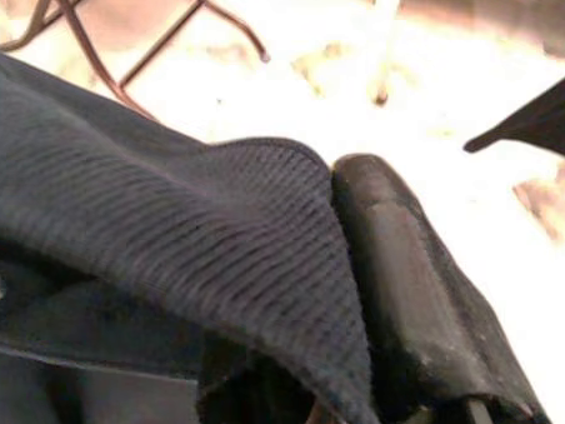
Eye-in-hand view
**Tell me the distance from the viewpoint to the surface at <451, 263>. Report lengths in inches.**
It's 2.6in away.

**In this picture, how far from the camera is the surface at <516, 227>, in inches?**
Roughly 42.8in.

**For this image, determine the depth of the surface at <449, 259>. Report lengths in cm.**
6.5cm or so.

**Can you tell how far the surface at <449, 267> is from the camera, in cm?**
Estimated at 6.4cm.

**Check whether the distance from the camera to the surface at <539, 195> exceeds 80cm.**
Yes.

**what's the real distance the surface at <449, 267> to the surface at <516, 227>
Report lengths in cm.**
Around 112.5cm, point to point.

